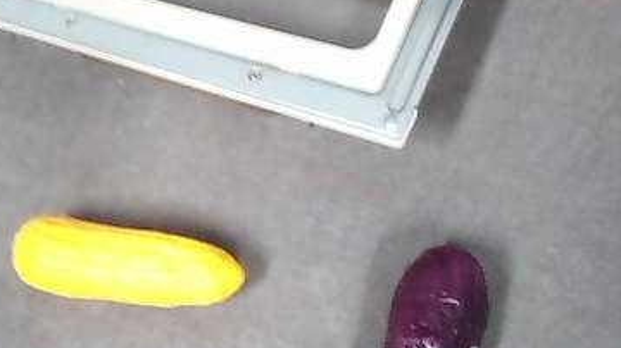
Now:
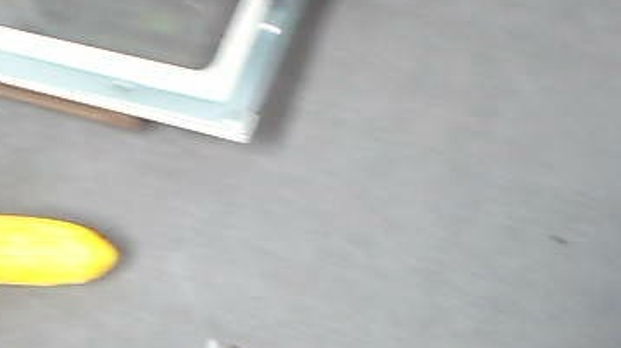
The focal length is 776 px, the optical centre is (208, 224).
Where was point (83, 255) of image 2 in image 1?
[207, 280]
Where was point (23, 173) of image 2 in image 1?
[147, 160]
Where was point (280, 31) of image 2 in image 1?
out of view
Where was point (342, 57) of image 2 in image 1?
[542, 8]
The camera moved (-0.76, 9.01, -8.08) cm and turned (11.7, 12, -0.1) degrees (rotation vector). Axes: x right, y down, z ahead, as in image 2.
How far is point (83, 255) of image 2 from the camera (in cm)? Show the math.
Same point in image 1: (207, 280)
Lens distortion: small
Corrected for the turn = (207, 280) rotated by (-11.7, -12, 0.1) degrees = (38, 448)
Disparity in y = 448 - 255 = 193 px
Pixels from centre = 448 - 224 = 224 px
Depth = (focal length * move down - pixels from centre * move ahead) / disparity = (776 * 9.01 - 224 * (-8.08)) / 193 = (6991.76 - (-1809.92)) / 193 = 8801.68 / 193 = 45.6 cm
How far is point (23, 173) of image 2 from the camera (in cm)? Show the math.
Same point in image 1: (147, 160)
Lens distortion: small
Corrected for the turn = (147, 160) rotated by (-11.7, -12, 0.1) degrees = (-23, 320)
Disparity in y = 320 - 173 = 147 px
Pixels from centre = 320 - 224 = 96 px
Depth = (focal length * move down - pixels from centre * move ahead) / disparity = (776 * 9.01 - 96 * (-8.08)) / 147 = (6991.76 - (-775.68)) / 147 = 7767.44 / 147 = 52.8 cm
